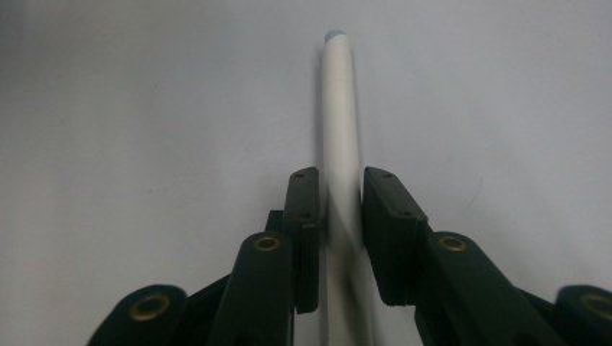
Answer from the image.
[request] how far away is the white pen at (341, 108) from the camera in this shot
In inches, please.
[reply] about 3.9 inches
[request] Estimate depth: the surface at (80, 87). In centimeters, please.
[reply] about 14.1 centimeters
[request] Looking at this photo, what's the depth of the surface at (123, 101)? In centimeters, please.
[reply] about 13.7 centimeters
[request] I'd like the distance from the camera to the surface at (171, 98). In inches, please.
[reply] about 5.4 inches
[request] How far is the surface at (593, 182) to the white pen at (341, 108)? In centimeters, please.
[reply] about 10.1 centimeters
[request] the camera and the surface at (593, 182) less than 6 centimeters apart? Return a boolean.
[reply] false
